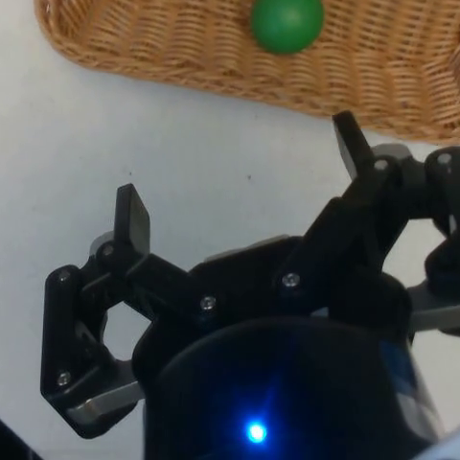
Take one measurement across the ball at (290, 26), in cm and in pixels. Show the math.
Actual span ~ 4.2 cm
Opposite edges: (251, 26), (322, 26)
Span in pixels = 322 - 251 = 71 px
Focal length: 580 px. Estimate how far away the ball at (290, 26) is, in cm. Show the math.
Depth = focal length * actual span / span in pixels = 580 * 4.2 / 71 = 34.3 cm
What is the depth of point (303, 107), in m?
0.366
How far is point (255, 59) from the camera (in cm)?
36.8
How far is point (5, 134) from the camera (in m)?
0.470
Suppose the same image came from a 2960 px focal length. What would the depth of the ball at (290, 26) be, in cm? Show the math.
Depth = focal length * actual span / span in pixels = 2960 * 4.2 / 71 = 175.1 cm
